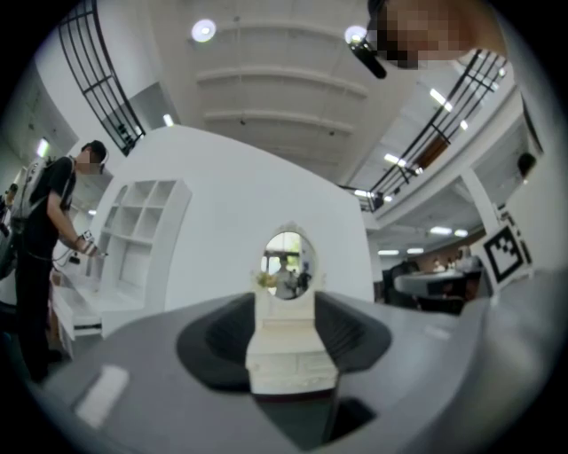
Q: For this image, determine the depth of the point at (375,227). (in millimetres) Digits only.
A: 3444
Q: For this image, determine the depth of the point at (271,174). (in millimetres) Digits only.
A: 1467
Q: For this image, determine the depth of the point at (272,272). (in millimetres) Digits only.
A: 1063
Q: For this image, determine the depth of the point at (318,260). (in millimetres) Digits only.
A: 1112
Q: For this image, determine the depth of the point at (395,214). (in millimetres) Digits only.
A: 2968
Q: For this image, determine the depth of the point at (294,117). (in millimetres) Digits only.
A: 3838
